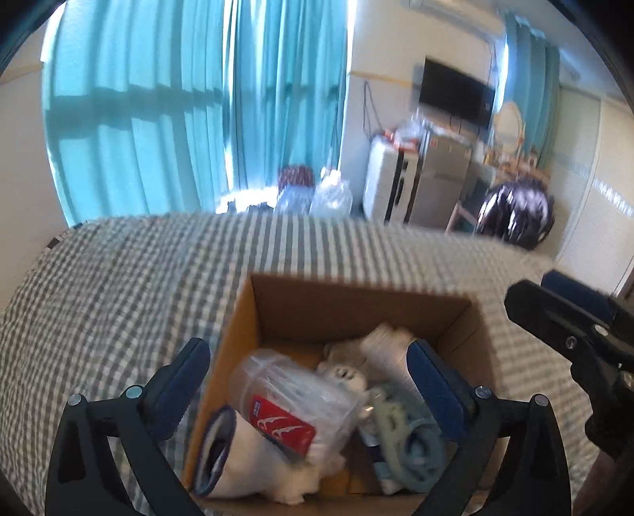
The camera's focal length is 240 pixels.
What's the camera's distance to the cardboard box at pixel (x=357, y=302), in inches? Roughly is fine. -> 8in
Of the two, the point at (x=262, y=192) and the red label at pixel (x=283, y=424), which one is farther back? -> The point at (x=262, y=192)
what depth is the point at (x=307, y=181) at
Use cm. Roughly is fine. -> 188cm
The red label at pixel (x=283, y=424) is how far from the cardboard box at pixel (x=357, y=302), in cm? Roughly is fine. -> 12cm
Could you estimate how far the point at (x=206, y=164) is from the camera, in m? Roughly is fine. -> 1.37m
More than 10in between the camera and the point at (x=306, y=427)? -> No
